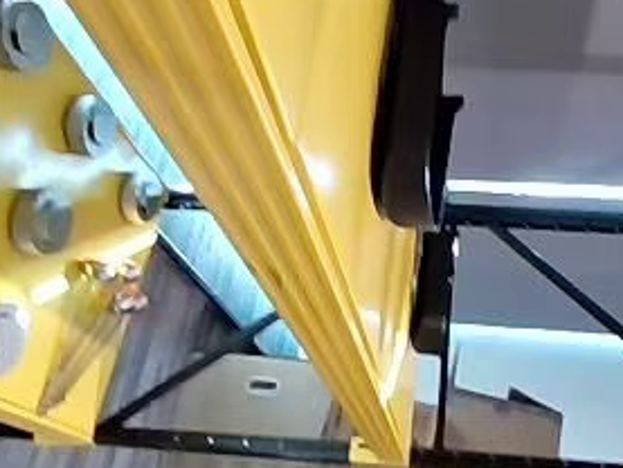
Based on this photo, what's the distance between the point at <102, 430> and the point at <118, 466>?
[A] 1.144 meters [B] 0.559 meters [C] 4.799 meters [D] 2.343 meters
[B]
Find the distance between the point at <55, 32> and the camera.
[A] 3.707 meters [B] 1.433 meters [C] 2.305 meters [D] 0.891 meters
[D]
At what distance from the camera does the point at <250, 113> appear?
[A] 0.232 meters [B] 0.396 meters
[A]
Measure the point at <280, 41> to the point at <250, 113>, straight line.
[A] 0.059 meters [B] 0.030 meters
[B]
The point at <118, 466> — depth?
[A] 0.511 meters [B] 0.288 meters [C] 0.908 meters [D] 1.614 meters
[D]
How far away does the point at <102, 430> sit from the point where this was shot?
[A] 1.107 meters [B] 2.281 meters
[A]
The point at <291, 97> — depth?
[A] 0.261 meters [B] 0.530 meters
[A]
